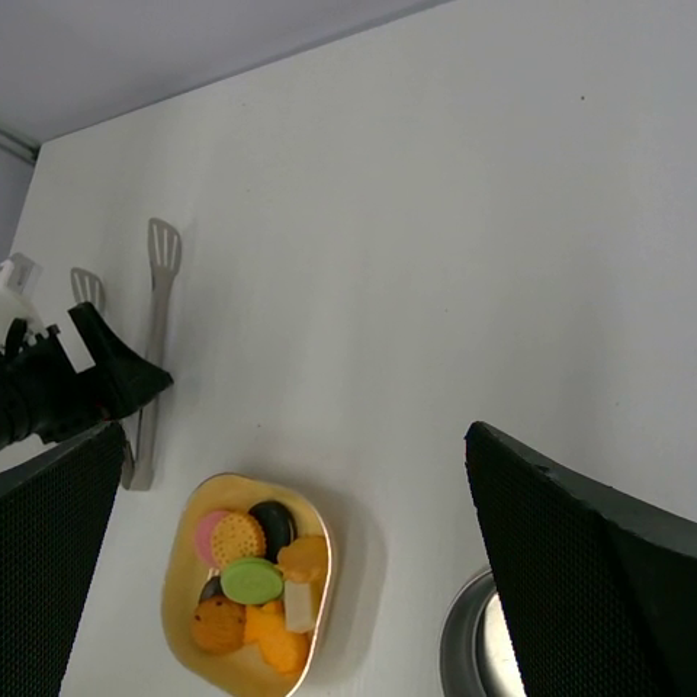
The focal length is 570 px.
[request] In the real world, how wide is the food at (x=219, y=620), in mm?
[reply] Roughly 39 millimetres.
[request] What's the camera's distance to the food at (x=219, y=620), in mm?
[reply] Roughly 419 millimetres.
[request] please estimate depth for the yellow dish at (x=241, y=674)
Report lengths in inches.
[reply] Roughly 15.7 inches.
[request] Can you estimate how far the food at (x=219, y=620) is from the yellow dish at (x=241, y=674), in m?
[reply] Roughly 0.040 metres.
